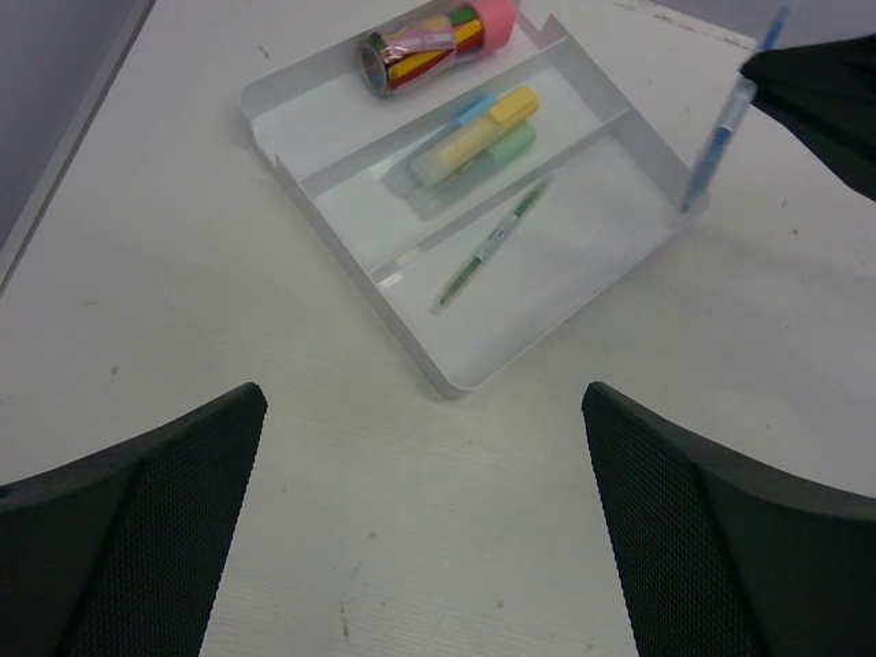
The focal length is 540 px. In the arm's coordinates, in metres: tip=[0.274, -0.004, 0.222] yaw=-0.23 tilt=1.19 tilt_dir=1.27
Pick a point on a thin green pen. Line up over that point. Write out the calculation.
Thin green pen: pixel (493, 244)
Spot straight below the gripper: (372, 479)
Error right in the image: about 0.082 m
Error up in the image: about 0.171 m
Image right, in the arm's axes = (cos(yaw), sin(yaw)) = (cos(-0.23), sin(-0.23)) = (0.974, -0.228)
Image up, in the arm's axes = (-sin(yaw), cos(yaw)) = (0.228, 0.974)
Move = error right * image right + error up * image up = 0.082 * (0.974, -0.228) + 0.171 * (0.228, 0.974) = (0.119, 0.148) m
Target = tip + move = (0.274, -0.004) + (0.119, 0.148) = (0.393, 0.144) m
Distance to move = sqrt(0.119^2 + 0.148^2) = 0.190 m
Already lined up (within 0.02 m)? 0.190 >= 0.02, so no
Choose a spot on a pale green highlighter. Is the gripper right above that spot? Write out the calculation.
Pale green highlighter: pixel (489, 149)
Spot straight below the gripper: (372, 479)
Error right in the image: about 0.074 m
Error up in the image: about 0.240 m
Image right, in the arm's axes = (cos(yaw), sin(yaw)) = (cos(-0.23), sin(-0.23)) = (0.974, -0.228)
Image up, in the arm's axes = (-sin(yaw), cos(yaw)) = (0.228, 0.974)
Move = error right * image right + error up * image up = 0.074 * (0.974, -0.228) + 0.240 * (0.228, 0.974) = (0.127, 0.217) m
Target = tip + move = (0.274, -0.004) + (0.127, 0.217) = (0.401, 0.213) m
Distance to move = sqrt(0.127^2 + 0.217^2) = 0.251 m
Lined up (within 0.02 m)? 0.251 >= 0.02, so no
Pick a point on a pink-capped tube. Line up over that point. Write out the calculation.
Pink-capped tube: pixel (438, 34)
Spot straight below the gripper: (372, 479)
Error right in the image: about 0.029 m
Error up in the image: about 0.318 m
Image right, in the arm's axes = (cos(yaw), sin(yaw)) = (cos(-0.23), sin(-0.23)) = (0.974, -0.228)
Image up, in the arm's axes = (-sin(yaw), cos(yaw)) = (0.228, 0.974)
Move = error right * image right + error up * image up = 0.029 * (0.974, -0.228) + 0.318 * (0.228, 0.974) = (0.101, 0.303) m
Target = tip + move = (0.274, -0.004) + (0.101, 0.303) = (0.375, 0.299) m
Distance to move = sqrt(0.101^2 + 0.303^2) = 0.319 m
Already lined up (within 0.02 m)? 0.319 >= 0.02, so no
